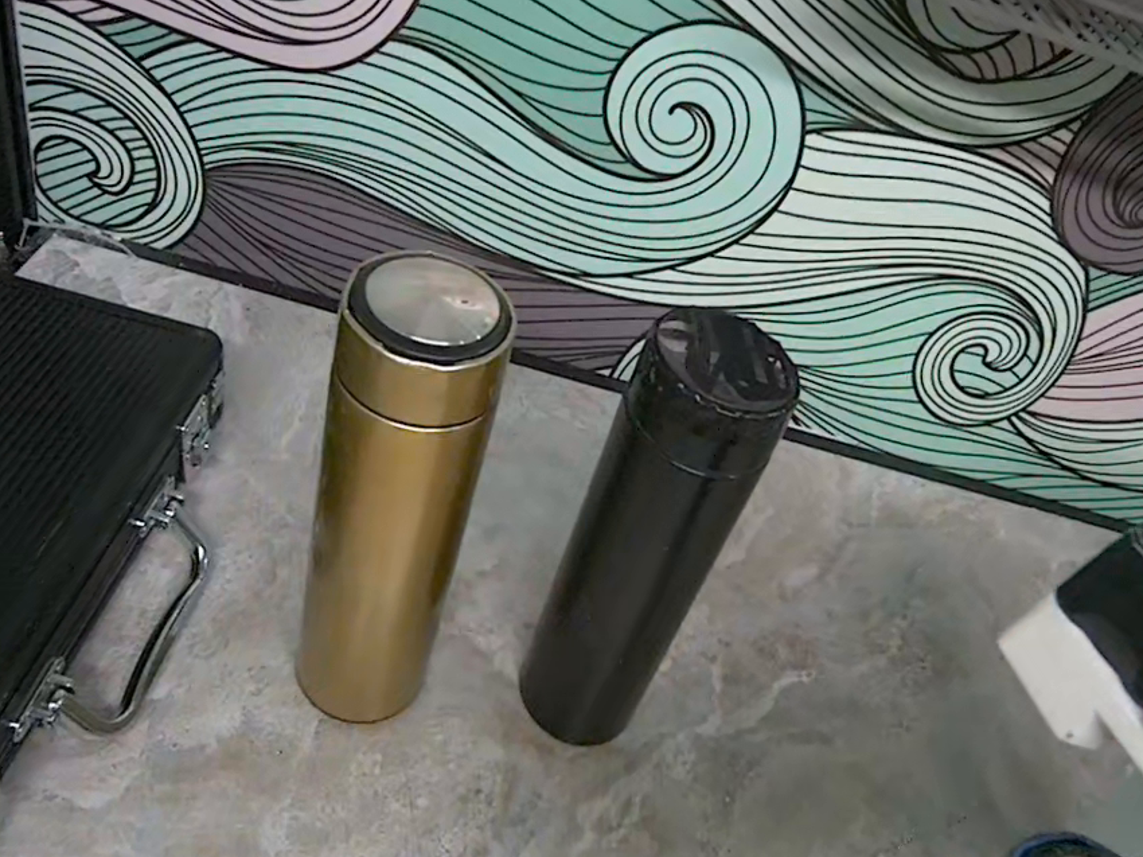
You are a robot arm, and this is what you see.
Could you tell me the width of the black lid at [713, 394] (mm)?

Around 58 mm.

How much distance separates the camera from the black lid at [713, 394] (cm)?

Around 33.0 cm.

